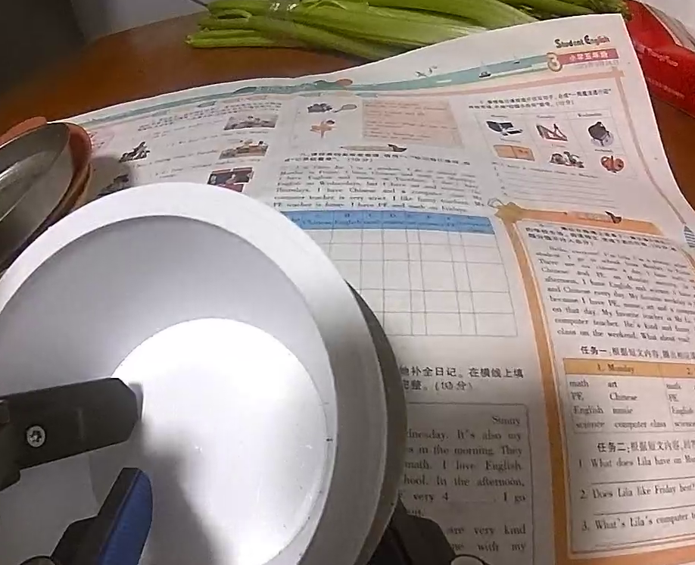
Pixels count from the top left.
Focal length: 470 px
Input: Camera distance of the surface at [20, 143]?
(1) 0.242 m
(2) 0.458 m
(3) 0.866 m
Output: 1
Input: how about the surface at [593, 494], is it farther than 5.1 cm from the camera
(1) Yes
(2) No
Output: 1
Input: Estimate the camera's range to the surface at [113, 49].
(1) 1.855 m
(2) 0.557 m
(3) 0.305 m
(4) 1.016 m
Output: 2
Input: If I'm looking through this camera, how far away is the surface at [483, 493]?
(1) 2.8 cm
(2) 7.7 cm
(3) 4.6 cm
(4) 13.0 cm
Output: 4
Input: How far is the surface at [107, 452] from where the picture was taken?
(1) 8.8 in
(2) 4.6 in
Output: 2
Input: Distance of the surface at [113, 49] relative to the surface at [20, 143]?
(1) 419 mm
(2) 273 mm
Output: 1
